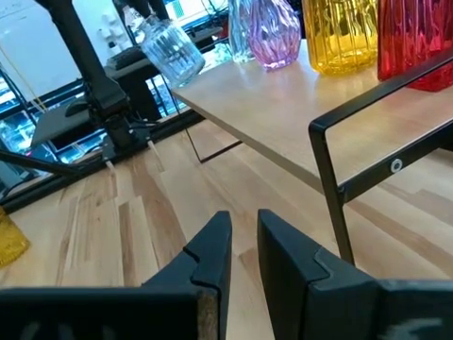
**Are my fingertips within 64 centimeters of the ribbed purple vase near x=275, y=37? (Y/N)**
Y

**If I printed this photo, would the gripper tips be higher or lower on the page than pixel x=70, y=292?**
higher

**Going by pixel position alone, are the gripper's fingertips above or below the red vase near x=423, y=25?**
below

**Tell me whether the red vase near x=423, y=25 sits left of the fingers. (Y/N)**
N

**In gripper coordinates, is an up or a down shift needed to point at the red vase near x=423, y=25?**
up

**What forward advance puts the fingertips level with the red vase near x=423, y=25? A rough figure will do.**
0.11 meters

